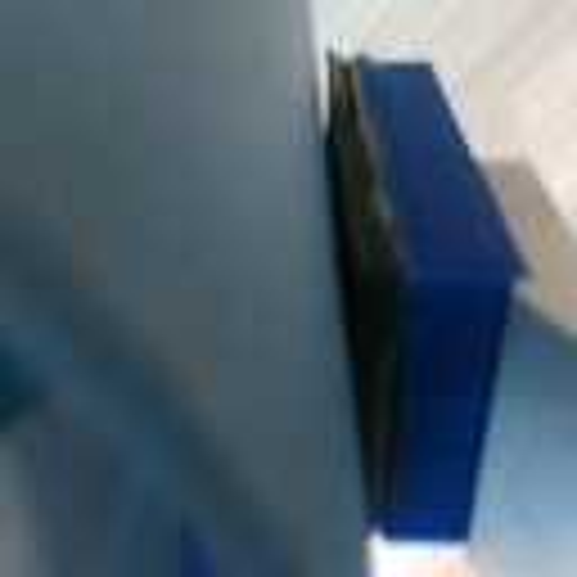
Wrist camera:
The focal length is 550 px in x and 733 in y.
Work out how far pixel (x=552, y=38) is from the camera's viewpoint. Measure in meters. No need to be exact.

0.14 m

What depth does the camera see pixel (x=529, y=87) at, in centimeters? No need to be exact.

14 cm

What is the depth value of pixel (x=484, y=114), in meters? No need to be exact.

0.14 m

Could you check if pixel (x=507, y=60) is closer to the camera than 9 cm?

no

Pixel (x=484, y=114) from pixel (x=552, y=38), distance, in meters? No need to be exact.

0.02 m

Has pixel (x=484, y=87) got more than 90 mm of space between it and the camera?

yes

